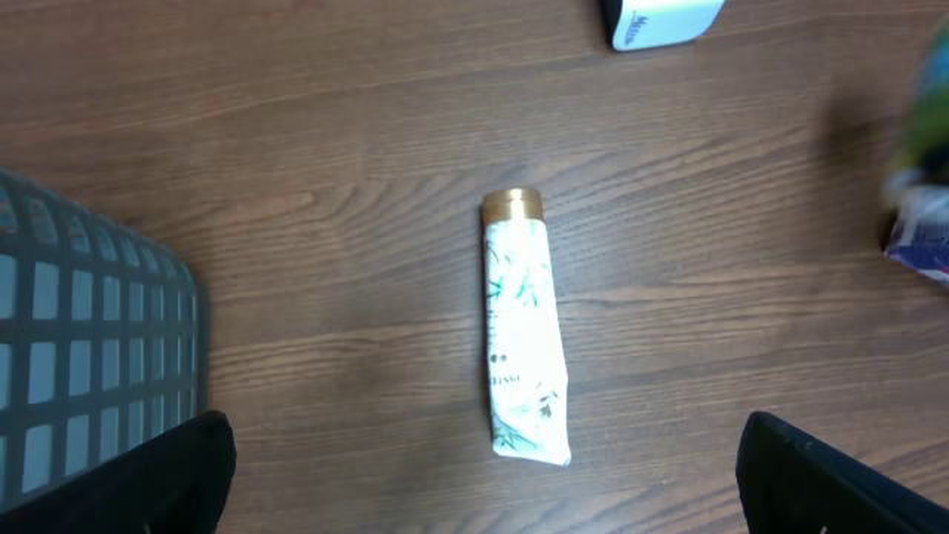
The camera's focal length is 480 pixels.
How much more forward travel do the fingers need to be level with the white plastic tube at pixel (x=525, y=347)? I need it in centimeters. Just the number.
22.3
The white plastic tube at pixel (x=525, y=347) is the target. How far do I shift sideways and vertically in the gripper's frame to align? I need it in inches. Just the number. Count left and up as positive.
(-1.4, -5.4)
